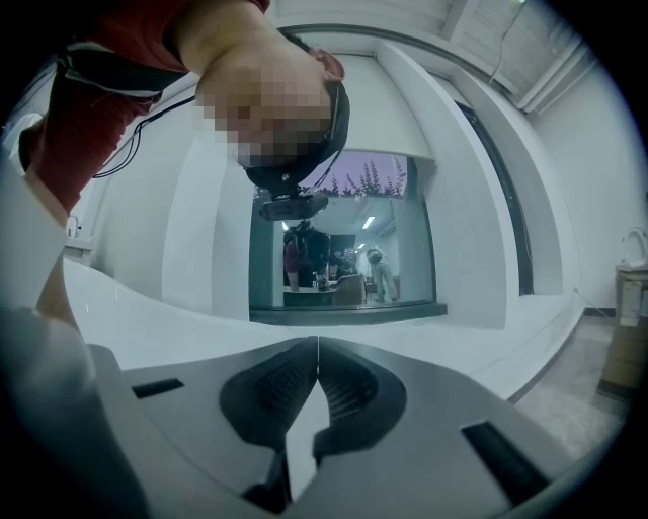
1. Estimate depth: the spot at pixel column 198, row 267.
around 12.8 in
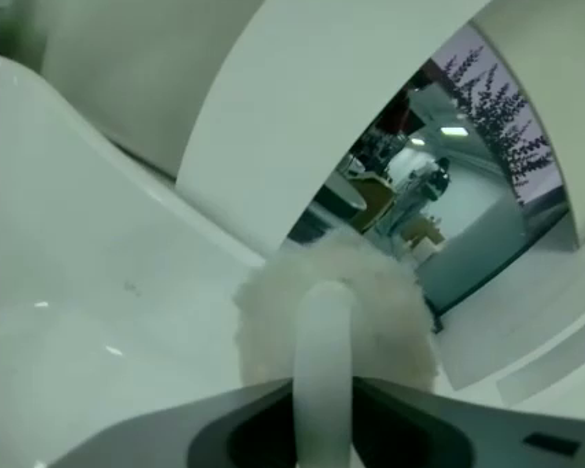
2. Estimate depth: the spot at pixel column 484, row 393.
around 23.3 in
